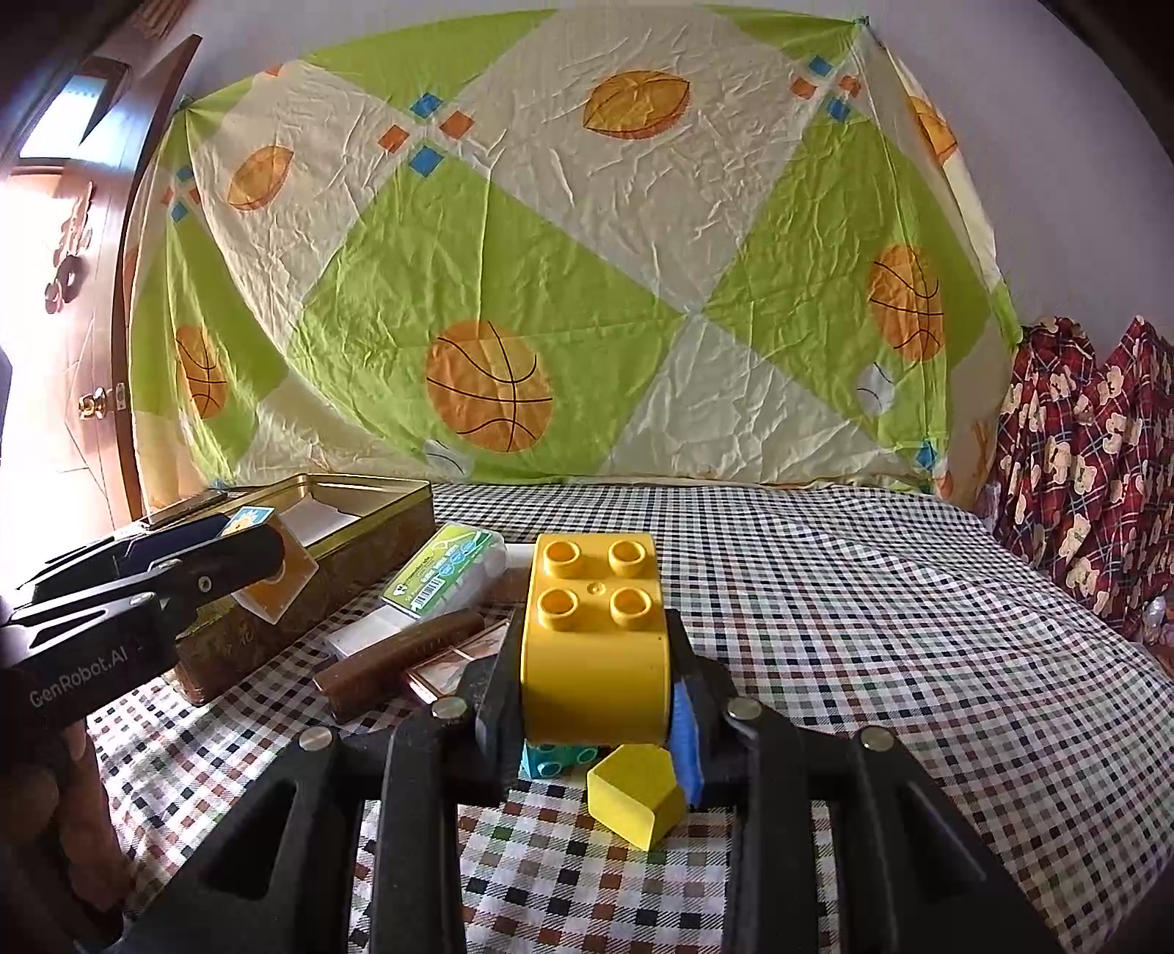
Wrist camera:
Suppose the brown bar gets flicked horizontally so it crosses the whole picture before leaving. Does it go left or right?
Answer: right
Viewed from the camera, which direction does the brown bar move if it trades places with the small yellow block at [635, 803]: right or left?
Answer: right
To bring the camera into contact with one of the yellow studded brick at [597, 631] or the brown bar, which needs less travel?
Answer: the yellow studded brick
